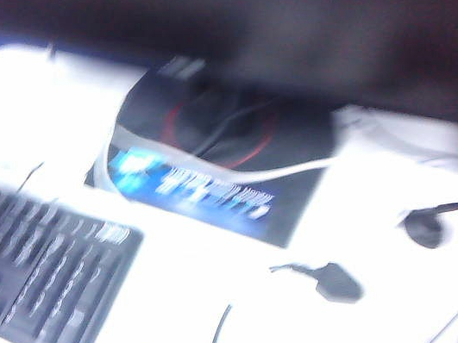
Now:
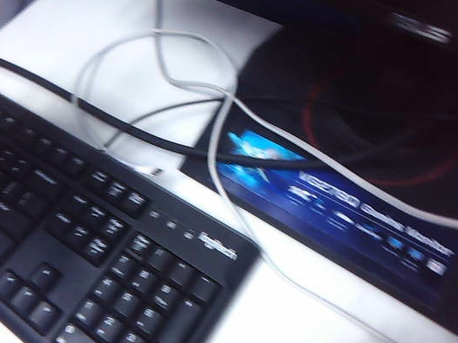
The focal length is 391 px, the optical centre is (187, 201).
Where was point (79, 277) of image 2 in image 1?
[16, 272]
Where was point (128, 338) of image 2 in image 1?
[58, 304]
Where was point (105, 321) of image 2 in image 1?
[40, 295]
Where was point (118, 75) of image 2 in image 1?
[30, 126]
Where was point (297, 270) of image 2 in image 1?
[176, 233]
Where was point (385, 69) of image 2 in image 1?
[202, 86]
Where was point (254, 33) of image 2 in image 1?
[129, 77]
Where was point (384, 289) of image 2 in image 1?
[234, 231]
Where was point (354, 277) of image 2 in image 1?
[214, 229]
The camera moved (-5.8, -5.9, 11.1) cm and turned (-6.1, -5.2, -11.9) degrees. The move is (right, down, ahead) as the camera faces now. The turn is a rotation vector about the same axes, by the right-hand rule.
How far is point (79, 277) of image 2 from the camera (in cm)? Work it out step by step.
Match in image 1: (16, 272)
Lens distortion: small
Without the rotation = (16, 272) rotated by (6.1, 5.2, 11.9) degrees = (52, 197)
Shift in y = 197 - 277 = -80 px
Pixels from centre = 197 - 201 = -4 px
Depth = (focal length * move down - pixels from centre * move ahead) / shift = (391 * (-5.9) - (-4) * 11.1) / (-80) = (-2306.9 - (-44.4)) / (-80) = -2262.5 / (-80) = 28.3 cm
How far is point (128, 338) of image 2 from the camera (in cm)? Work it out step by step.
Match in image 1: (58, 304)
Lens distortion: small
Without the rotation = (58, 304) rotated by (6.1, 5.2, 11.9) degrees = (85, 235)
Shift in y = 235 - 338 = -103 px
Pixels from centre = 235 - 201 = 34 px
Depth = (focal length * move down - pixels from centre * move ahead) / shift = (391 * (-5.9) - 34 * 11.1) / (-103) = (-2306.9 - 377.4) / (-103) = -2684.3 / (-103) = 26.1 cm
